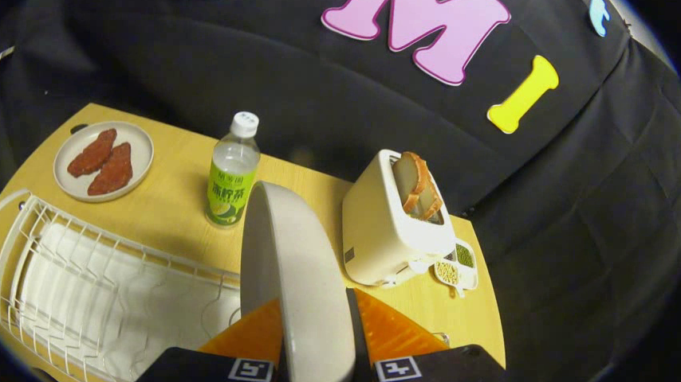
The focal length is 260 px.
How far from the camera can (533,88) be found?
1.676 feet

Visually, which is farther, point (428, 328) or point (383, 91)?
point (383, 91)

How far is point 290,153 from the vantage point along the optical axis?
2.004ft

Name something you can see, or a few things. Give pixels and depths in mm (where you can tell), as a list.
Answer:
- plate (296, 290): 98 mm
- bottle (232, 171): 277 mm
- wooden worktop (168, 203): 345 mm
- white wire dish rack (96, 283)
- white toaster (391, 219): 326 mm
- small dish (457, 265): 510 mm

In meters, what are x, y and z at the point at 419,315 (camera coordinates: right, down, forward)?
(0.144, 0.254, 0.401)

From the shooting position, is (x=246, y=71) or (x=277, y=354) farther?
(x=246, y=71)

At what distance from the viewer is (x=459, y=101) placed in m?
0.539

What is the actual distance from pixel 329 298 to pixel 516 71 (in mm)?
696

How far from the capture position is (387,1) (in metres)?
0.341

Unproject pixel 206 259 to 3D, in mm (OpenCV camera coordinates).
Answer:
(-183, 109, 317)

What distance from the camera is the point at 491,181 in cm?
82.0

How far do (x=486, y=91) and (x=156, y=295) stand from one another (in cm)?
77.0

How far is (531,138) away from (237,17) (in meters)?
0.880

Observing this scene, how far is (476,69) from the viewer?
0.470 m

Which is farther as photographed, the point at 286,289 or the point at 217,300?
the point at 217,300

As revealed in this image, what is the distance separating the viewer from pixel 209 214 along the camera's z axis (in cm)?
34.3

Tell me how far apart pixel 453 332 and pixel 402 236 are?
11.75 inches

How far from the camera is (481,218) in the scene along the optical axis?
0.959 meters
